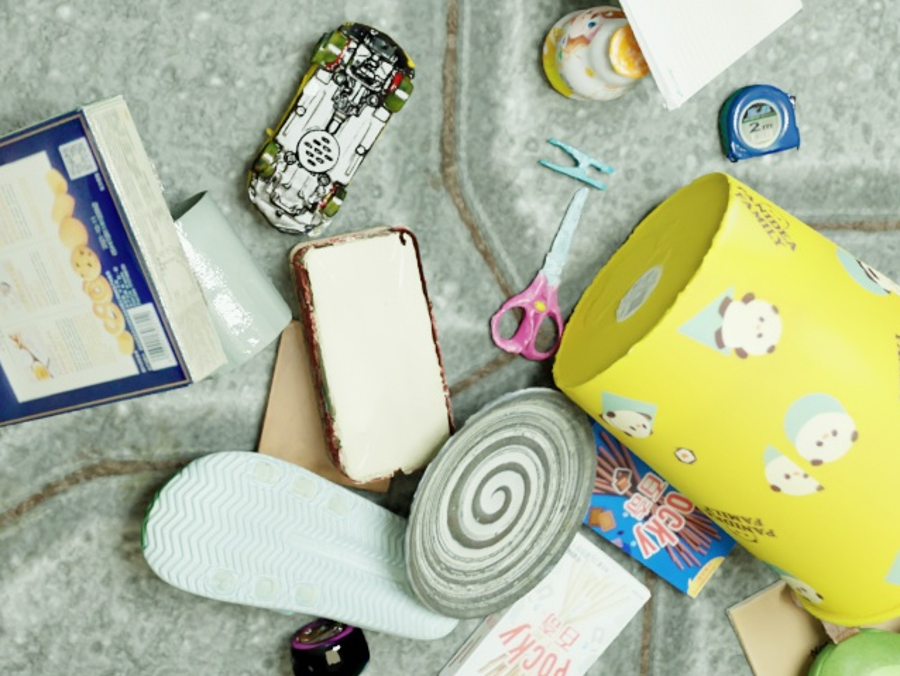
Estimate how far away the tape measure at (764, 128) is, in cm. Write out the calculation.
Opposite edges: (718, 125), (798, 125)
Actual size parallel to the image plane ≈ 5.8 cm
Size in the image = 798 - 718 = 80 px
Focal length ≈ 1290 px
Distance = focal length * actual size / size in the image = 1290 * 5.8 / 80 = 93.5 cm
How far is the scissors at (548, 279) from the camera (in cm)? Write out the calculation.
Opposite edges: (580, 188), (529, 360)
Actual size parallel to the image plane ≈ 13.2 cm
Size in the image = sqrt((580 - 529)^2 + (360 - 188)^2) = 179 px
Distance = focal length * actual size / size in the image = 1290 * 13.2 / 179 = 95.1 cm
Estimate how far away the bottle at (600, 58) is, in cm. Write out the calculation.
Opposite edges: (540, 62), (646, 62)
Actual size parallel to the image plane ≈ 7.2 cm
Size in the image = 646 - 540 = 106 px
Distance = focal length * actual size / size in the image = 1290 * 7.2 / 106 = 87.6 cm
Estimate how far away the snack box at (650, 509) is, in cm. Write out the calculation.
Opposite edges: (591, 422), (734, 544)
Actual size parallel to the image plane ≈ 14.4 cm
Size in the image = sqrt((734 - 591)^2 + (544 - 422)^2) = 188 px
Distance = focal length * actual size / size in the image = 1290 * 14.4 / 188 = 98.8 cm
